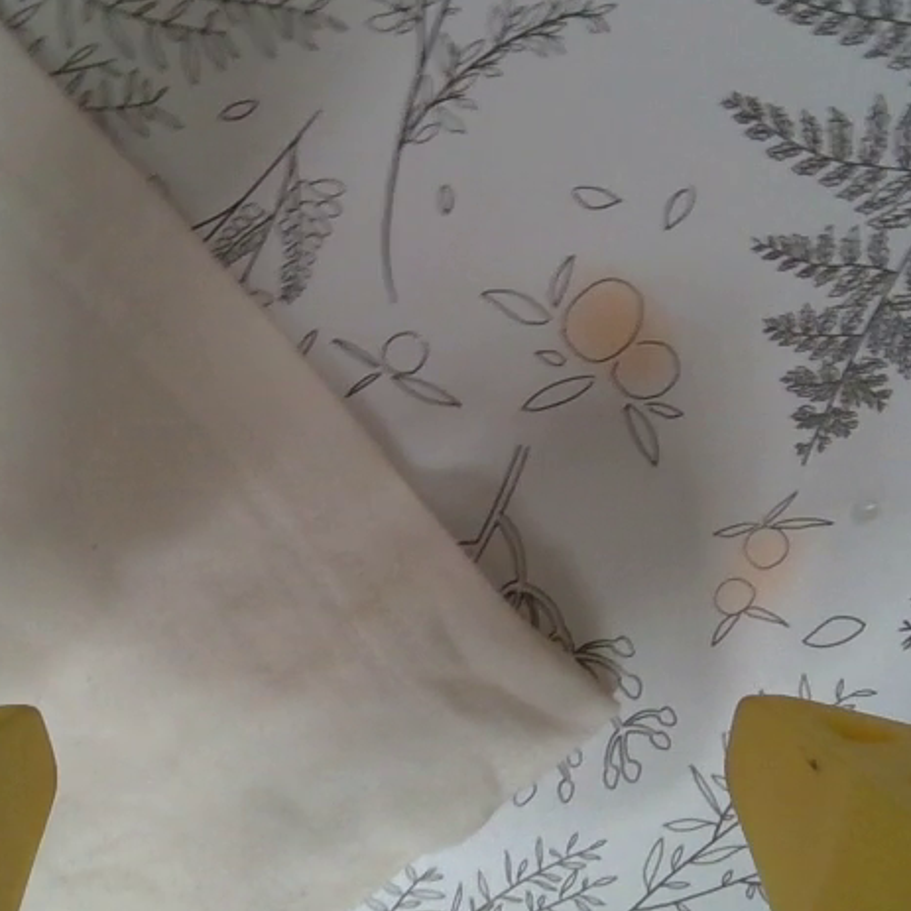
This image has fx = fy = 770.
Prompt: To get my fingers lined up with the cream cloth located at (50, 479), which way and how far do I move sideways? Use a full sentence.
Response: The lateral offset of the cream cloth located at (50, 479) from the gripper fingertips is 5.4 cm left.

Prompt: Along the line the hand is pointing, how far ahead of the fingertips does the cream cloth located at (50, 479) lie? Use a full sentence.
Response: The approach-axis offset between the TCP and the cream cloth located at (50, 479) is 3.9 cm.

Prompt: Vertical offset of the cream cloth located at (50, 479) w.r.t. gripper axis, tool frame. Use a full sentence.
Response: The end-effector-frame vertical offset from the gripper line to the cream cloth located at (50, 479) comes out to 1.5 cm up.

